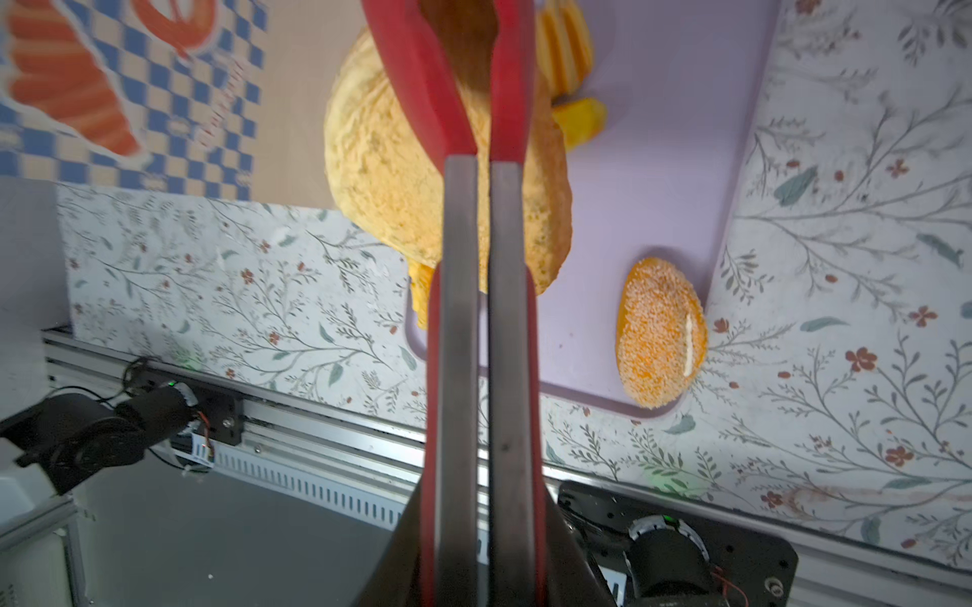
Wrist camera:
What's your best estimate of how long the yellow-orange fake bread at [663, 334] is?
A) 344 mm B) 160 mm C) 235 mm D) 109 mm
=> D
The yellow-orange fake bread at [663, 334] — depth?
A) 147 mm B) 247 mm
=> B
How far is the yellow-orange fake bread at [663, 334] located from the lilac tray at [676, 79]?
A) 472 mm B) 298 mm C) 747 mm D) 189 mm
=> D
